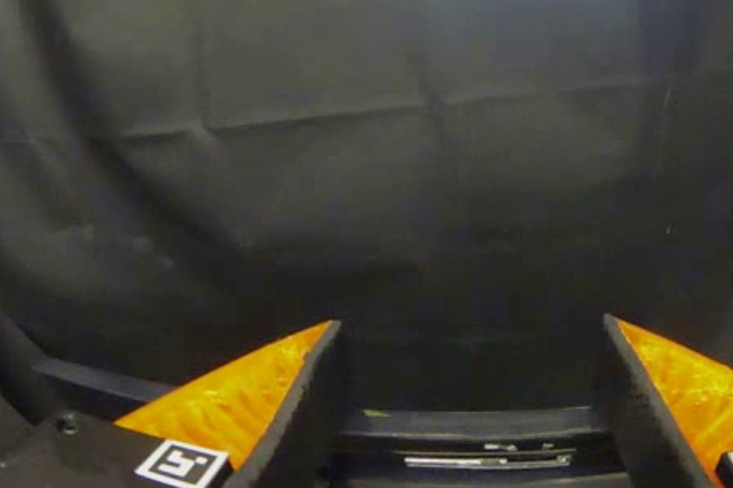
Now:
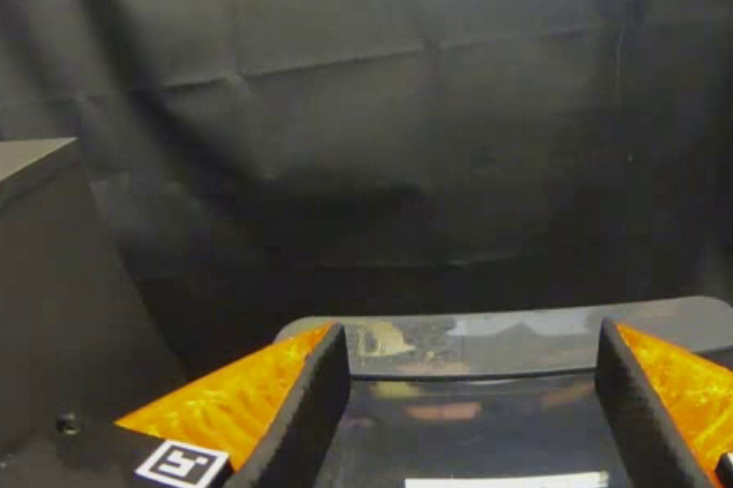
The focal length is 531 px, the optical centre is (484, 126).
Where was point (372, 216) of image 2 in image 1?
[363, 291]
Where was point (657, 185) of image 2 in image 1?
[693, 255]
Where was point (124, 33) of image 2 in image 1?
[76, 72]
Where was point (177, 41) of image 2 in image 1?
[134, 82]
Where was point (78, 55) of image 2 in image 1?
[29, 96]
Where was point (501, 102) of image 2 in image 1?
[519, 167]
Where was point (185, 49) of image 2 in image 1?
[143, 92]
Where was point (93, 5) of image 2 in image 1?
[42, 38]
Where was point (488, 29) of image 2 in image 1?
[507, 79]
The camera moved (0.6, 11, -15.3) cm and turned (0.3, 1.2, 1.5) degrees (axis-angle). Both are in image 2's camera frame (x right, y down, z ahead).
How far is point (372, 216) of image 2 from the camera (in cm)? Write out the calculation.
In image 1: (363, 291)
Lens distortion: too large to triangulate
Depth by eye ≈ 88.1 cm
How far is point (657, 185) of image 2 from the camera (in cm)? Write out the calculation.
In image 1: (693, 255)
Lens distortion: too large to triangulate
Depth by eye ≈ 95.8 cm
